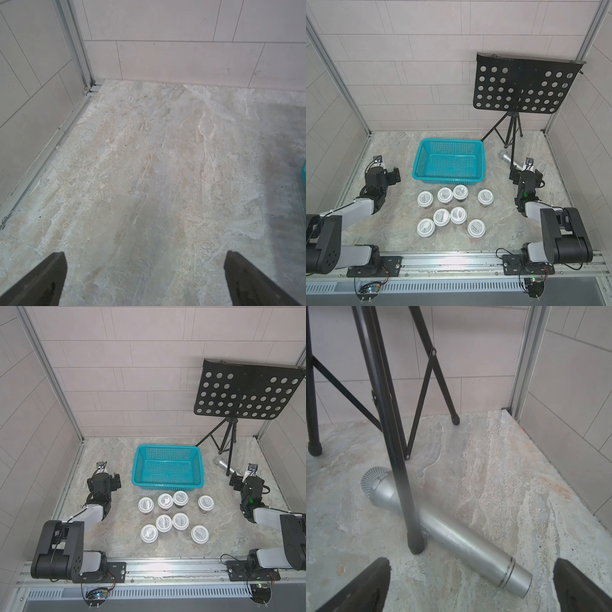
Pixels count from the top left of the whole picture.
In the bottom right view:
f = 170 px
How far across, left or right, is the silver microphone seen at (445, 533) from the jaws?
=> 1.2 inches to the left
What advance is still needed to bring the fingertips level with the silver microphone seen at (445, 533)?
=> around 3.1 inches
